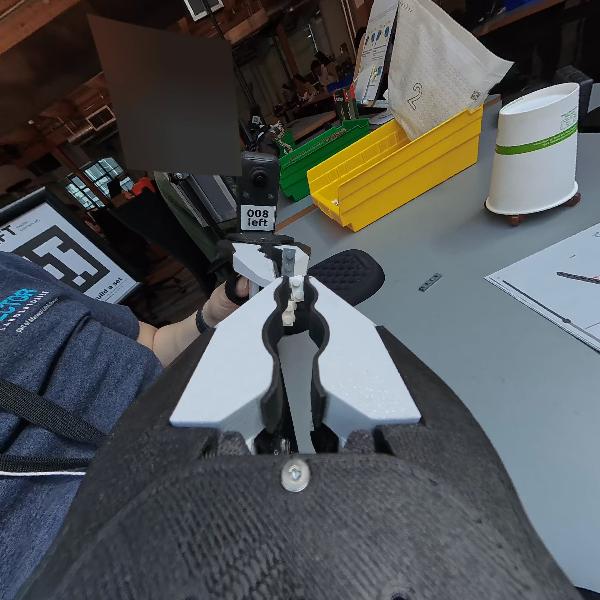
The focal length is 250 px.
The camera sees the yellow bin at (399, 172) at a depth of 44.7 cm.
The distance between the camera and the instruction booklet at (552, 302) comes out to 23.9 cm.
From where the picture was taken, point (510, 474) is about 17.2 cm away.
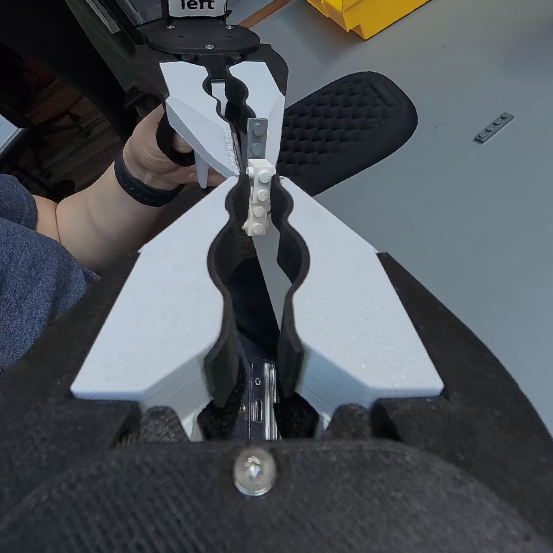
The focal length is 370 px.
The camera sees the loose grey plate at (494, 127) at a depth of 29.0 cm.
The distance between the camera and the grey lego plate at (257, 136) comes out to 14.5 cm.
From where the picture was taken, point (377, 242) is about 29.5 cm away.
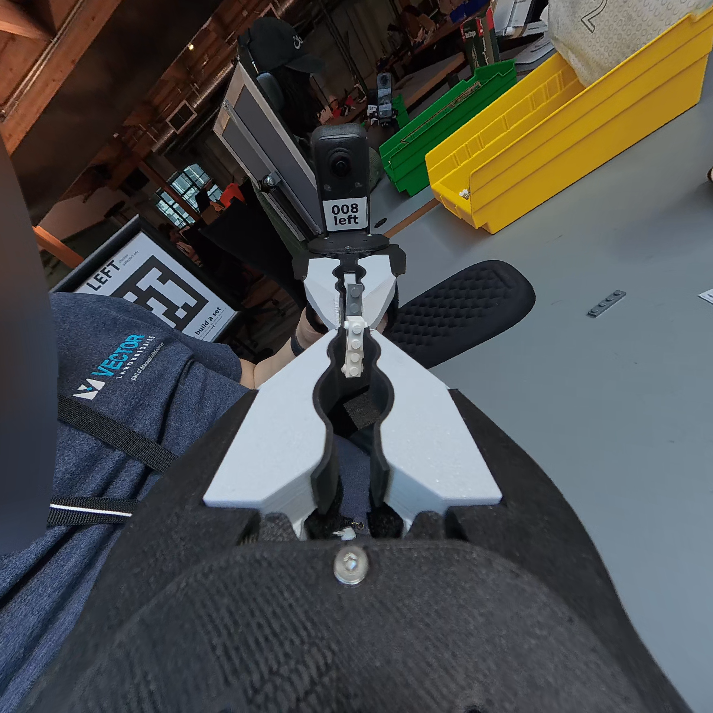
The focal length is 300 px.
The camera sees point (525, 194) at a depth of 40.9 cm.
The distance between the camera and the white studded plate at (354, 353) comes out to 14.4 cm.
From where the picture was taken, point (124, 465) is about 21.5 cm away.
